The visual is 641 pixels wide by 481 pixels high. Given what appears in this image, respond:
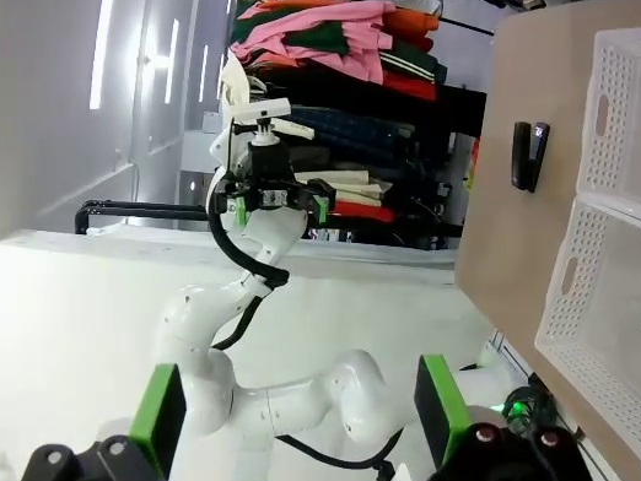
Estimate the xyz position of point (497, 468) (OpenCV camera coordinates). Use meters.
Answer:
(0.042, 0.052, 0.088)

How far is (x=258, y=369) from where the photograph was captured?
1841 mm

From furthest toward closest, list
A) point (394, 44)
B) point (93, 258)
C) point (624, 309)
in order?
point (394, 44)
point (93, 258)
point (624, 309)

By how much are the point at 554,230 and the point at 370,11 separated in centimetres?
130.5

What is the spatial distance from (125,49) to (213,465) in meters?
2.77

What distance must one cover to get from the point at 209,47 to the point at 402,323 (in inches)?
165.61

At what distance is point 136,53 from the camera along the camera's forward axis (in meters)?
3.01

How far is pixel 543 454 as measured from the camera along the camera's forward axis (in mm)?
86

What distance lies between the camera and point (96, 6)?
216.4cm

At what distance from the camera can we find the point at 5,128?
151.1 cm

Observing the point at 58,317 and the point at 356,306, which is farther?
the point at 356,306

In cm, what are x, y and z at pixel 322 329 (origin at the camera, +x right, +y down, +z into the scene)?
(1.0, 38.0, 187.7)

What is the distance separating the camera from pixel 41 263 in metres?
1.47

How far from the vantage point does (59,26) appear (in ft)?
5.92

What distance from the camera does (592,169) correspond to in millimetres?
485

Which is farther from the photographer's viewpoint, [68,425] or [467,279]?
[68,425]

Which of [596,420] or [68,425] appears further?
[68,425]

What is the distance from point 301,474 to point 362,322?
760 mm

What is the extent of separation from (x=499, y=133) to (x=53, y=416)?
1.97 metres

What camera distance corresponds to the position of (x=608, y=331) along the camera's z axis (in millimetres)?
498

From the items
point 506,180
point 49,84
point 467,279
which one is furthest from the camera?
point 49,84

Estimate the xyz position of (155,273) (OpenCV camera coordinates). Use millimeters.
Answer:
(-602, 119, 1545)

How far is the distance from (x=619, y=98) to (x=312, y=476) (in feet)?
6.29
